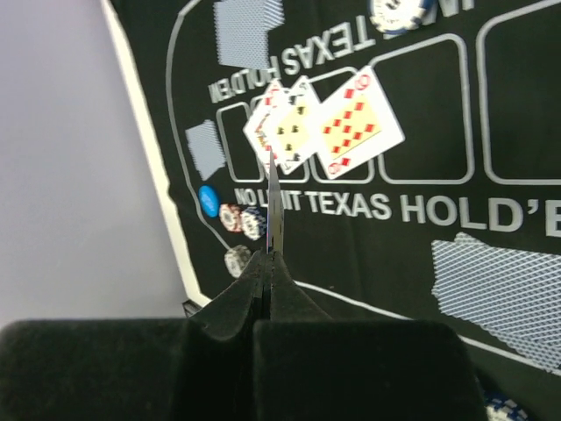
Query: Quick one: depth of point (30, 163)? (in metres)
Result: Estimated at 0.628 m.
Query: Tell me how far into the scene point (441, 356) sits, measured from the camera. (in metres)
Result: About 0.032 m.
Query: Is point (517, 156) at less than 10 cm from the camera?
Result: Nope
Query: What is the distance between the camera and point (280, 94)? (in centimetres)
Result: It's 33.8 cm away.
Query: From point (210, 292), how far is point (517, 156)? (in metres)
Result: Roughly 0.576 m in a straight line.
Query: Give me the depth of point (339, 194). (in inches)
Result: Estimated at 12.5 in.
